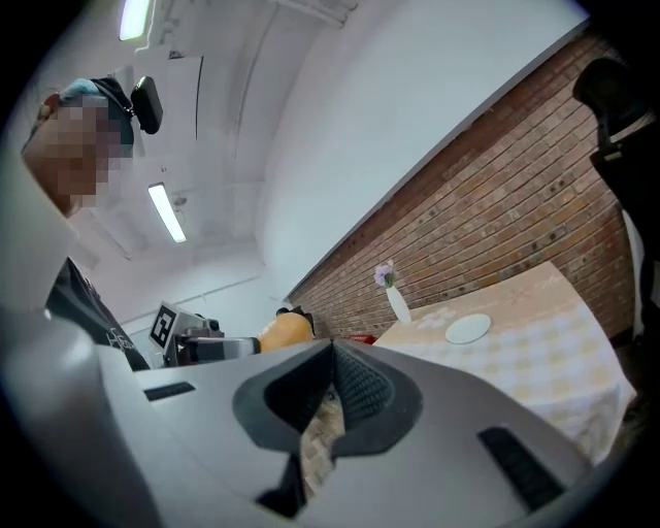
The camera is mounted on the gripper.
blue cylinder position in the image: not in this picture
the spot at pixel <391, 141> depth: 71.3 cm
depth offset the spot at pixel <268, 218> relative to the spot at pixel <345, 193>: 142.9 cm
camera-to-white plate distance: 38.6 cm
